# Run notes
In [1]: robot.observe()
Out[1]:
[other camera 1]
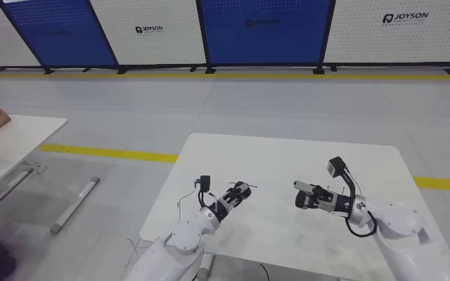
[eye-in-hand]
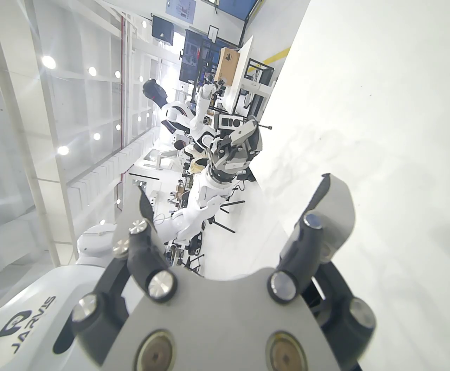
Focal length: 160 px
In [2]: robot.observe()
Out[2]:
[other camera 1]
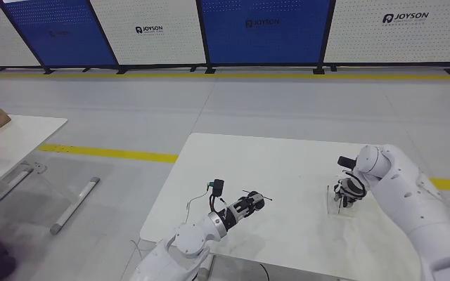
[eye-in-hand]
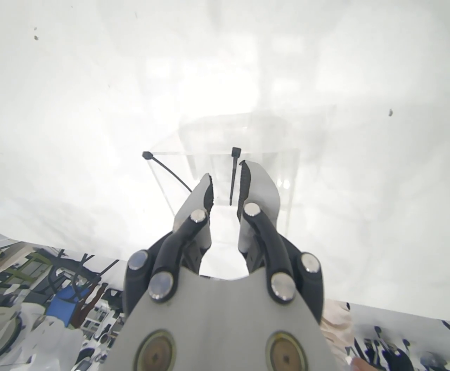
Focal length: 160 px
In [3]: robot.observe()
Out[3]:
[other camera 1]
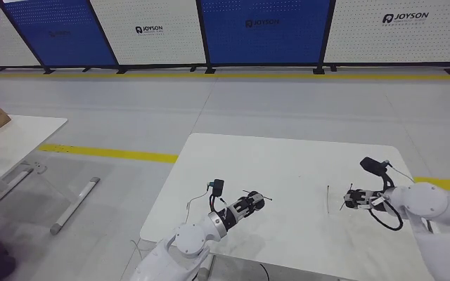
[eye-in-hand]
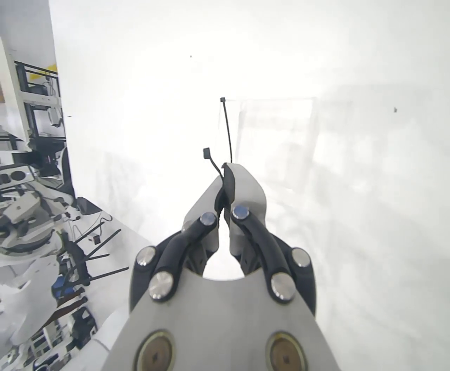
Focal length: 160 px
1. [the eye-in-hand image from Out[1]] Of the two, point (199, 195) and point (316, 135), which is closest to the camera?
Point (316, 135), by the look of it.
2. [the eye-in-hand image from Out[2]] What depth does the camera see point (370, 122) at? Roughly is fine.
0.1 m, roughly.
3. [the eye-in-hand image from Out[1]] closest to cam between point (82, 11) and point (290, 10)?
That's point (290, 10).
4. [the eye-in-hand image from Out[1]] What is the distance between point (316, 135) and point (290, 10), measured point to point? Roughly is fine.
Just about 2.8 m.
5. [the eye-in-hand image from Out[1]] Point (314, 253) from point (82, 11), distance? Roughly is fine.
Somewhere around 5.0 m.
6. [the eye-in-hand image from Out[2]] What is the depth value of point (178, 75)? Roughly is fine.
About 0.1 m from the camera.
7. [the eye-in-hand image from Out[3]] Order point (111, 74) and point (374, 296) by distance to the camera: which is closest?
It's point (374, 296).
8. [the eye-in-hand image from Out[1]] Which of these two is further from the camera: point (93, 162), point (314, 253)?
Point (93, 162) is the farther one.
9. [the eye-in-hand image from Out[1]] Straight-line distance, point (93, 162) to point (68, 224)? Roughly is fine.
Looks like 1.5 m.
